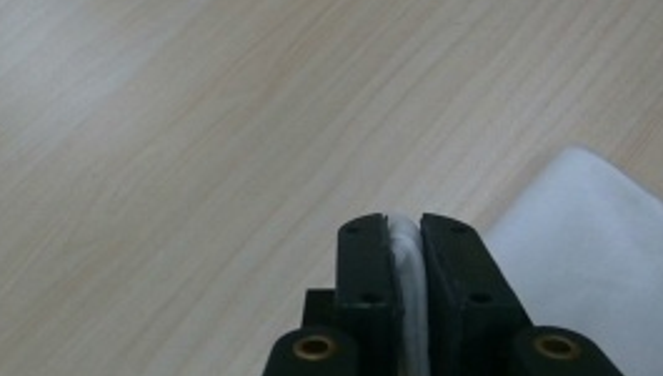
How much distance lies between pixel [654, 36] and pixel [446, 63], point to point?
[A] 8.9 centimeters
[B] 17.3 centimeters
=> A
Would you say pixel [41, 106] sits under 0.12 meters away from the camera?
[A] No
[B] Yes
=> A
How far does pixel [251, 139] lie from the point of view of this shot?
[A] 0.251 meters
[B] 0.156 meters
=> A
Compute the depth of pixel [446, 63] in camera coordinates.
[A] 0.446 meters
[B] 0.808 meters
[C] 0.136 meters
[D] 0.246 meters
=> D
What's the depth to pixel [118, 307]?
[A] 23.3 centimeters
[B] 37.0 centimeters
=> A
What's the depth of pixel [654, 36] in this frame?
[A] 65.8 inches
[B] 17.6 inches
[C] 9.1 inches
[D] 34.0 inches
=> C
